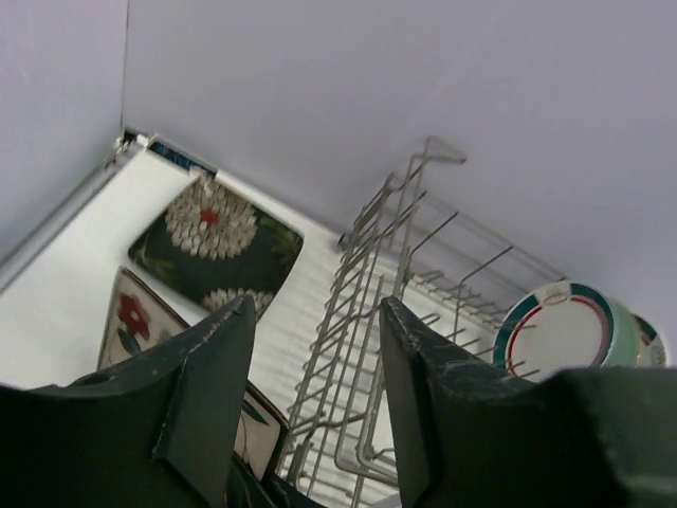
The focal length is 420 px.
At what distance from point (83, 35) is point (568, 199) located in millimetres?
632

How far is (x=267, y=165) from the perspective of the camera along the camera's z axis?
2.158 feet

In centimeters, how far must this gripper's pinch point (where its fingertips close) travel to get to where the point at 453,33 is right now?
42.9

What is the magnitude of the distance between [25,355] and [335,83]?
0.475 m

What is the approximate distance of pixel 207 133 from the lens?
2.090 ft

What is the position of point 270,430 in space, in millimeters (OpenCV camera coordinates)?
(-40, 114, 273)

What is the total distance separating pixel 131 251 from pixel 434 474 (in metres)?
0.534

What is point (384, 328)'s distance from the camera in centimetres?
10.7

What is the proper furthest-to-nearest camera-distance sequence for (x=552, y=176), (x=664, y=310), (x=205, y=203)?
(x=664, y=310) > (x=205, y=203) > (x=552, y=176)

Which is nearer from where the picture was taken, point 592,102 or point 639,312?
point 592,102

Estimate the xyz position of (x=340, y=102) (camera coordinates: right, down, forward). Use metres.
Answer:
(0.013, -0.206, 0.548)

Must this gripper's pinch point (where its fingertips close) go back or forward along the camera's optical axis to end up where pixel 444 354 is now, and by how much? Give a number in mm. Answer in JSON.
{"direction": "back", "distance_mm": 60}

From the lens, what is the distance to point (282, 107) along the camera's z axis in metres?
0.573

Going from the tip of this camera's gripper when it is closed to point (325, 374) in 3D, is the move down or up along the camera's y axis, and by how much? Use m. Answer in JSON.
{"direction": "down", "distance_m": 0.142}

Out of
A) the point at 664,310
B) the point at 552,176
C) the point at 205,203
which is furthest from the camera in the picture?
the point at 664,310

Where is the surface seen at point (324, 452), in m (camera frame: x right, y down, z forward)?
(-0.008, 0.243, 0.516)

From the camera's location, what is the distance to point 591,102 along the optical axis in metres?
0.473

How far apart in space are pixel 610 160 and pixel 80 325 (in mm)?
674

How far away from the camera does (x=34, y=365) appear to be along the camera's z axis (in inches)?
17.20

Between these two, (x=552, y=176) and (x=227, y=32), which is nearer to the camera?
(x=227, y=32)

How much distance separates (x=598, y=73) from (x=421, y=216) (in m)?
0.290

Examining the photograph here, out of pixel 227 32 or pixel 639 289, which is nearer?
pixel 227 32

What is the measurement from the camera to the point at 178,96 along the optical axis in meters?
0.597

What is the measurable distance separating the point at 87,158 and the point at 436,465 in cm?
66.6

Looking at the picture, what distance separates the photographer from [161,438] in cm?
6.3

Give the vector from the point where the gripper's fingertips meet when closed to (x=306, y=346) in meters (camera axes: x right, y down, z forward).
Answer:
(-0.029, 0.109, 0.438)

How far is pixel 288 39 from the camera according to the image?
19.77 inches
